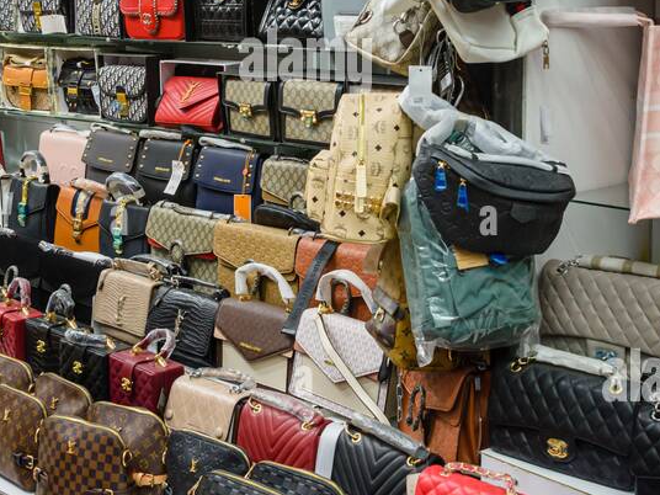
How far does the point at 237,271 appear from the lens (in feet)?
11.2

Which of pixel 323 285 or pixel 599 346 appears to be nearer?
pixel 599 346

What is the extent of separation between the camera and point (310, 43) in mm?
3419

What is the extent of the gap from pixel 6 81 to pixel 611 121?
3.09 m

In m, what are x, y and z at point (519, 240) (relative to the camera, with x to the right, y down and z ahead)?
(0.42, -0.02, 2.34)

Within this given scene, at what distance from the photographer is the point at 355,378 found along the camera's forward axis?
297cm

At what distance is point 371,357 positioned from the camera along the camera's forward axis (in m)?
2.93

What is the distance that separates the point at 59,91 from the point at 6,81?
37cm

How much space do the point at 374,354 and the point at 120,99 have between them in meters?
1.87

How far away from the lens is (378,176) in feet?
8.12

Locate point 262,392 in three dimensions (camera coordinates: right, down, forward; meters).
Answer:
(-0.19, 0.41, 3.03)

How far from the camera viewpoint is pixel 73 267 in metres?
3.89

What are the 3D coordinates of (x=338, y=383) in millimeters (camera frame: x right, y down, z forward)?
(21, 381, 3018)

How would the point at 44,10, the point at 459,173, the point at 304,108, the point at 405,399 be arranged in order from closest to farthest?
1. the point at 459,173
2. the point at 405,399
3. the point at 304,108
4. the point at 44,10

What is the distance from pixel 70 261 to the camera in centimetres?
391

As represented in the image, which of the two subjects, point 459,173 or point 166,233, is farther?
point 166,233

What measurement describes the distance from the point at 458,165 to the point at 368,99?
0.36 meters

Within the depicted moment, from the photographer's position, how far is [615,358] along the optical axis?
2526 millimetres

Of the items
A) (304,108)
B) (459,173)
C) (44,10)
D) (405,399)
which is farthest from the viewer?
(44,10)

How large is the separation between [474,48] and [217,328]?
4.47 feet

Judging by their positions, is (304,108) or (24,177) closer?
(304,108)

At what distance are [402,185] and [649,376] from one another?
0.73 m

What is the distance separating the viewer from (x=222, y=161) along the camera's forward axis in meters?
3.80
